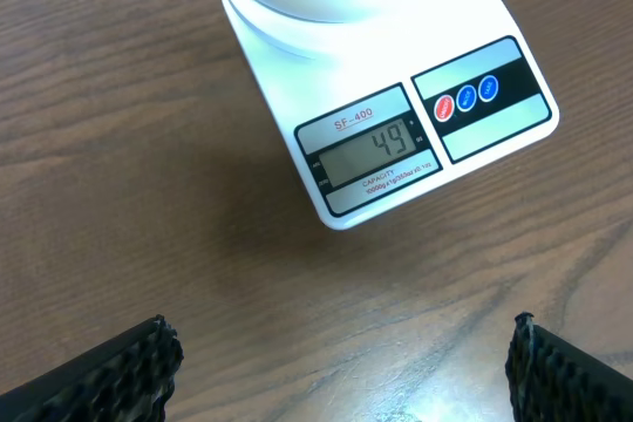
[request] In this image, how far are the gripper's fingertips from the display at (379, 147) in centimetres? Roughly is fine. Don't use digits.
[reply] Fourteen centimetres
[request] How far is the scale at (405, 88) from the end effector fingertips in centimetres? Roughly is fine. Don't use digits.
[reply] Sixteen centimetres
